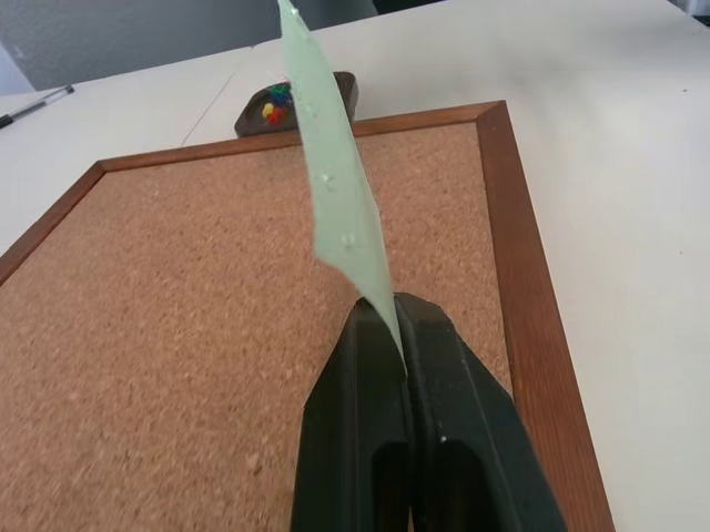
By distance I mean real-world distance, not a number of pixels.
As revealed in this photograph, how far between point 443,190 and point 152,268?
0.481ft

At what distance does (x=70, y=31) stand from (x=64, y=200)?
628mm

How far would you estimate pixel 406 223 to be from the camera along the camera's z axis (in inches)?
7.78

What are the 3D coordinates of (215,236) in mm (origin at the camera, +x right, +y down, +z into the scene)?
(-71, -17, 222)

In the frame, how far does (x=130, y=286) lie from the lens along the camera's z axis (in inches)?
8.18

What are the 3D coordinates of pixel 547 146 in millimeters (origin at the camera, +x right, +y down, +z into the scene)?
(101, -66, 231)

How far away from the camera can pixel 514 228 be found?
0.581ft

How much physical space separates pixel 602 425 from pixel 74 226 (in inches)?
11.36

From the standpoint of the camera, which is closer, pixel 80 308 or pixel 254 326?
pixel 254 326

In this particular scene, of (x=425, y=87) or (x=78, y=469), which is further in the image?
(x=425, y=87)

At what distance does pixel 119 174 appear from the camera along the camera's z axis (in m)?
0.30

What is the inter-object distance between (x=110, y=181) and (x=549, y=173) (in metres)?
0.28

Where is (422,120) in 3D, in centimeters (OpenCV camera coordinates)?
(3.9, -8.9, 25.9)

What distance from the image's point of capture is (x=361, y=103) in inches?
12.82

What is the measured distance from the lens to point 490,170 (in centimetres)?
20.9

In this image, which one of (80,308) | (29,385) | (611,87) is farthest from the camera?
(611,87)

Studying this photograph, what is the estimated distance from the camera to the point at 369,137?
0.856 feet

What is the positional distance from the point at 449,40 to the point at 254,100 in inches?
7.08

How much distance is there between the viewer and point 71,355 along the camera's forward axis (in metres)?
0.18

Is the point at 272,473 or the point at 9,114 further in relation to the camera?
the point at 9,114

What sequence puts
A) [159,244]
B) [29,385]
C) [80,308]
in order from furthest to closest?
[159,244] > [80,308] > [29,385]

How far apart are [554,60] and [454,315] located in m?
0.25

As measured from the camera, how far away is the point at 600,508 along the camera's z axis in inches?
4.08
